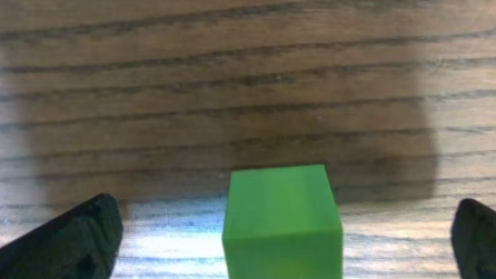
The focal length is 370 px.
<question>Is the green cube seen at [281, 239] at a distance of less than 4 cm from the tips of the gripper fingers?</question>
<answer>yes</answer>
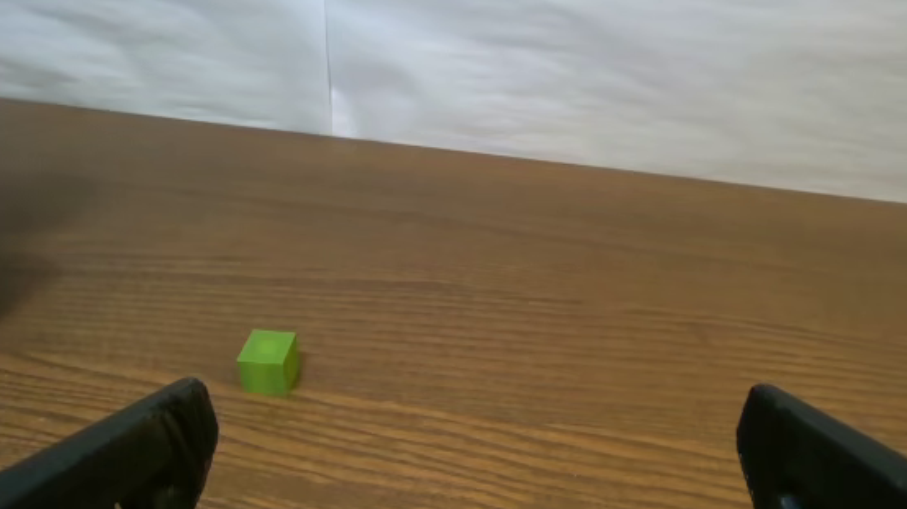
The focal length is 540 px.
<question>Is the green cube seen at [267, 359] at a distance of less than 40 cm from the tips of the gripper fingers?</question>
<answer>yes</answer>
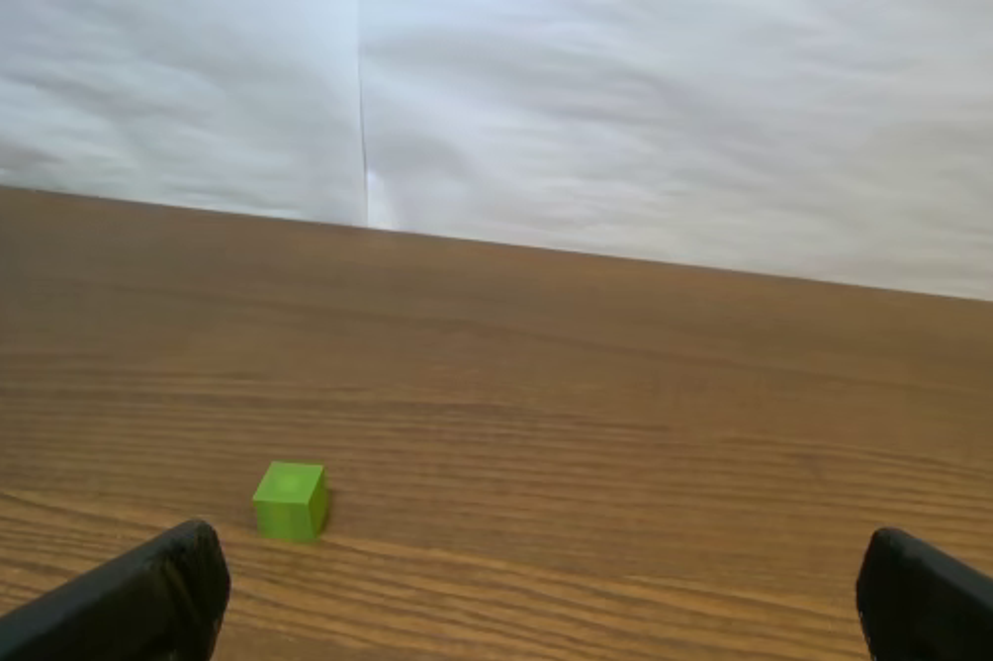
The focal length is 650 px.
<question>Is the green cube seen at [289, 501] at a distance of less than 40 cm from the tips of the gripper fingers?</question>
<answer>yes</answer>
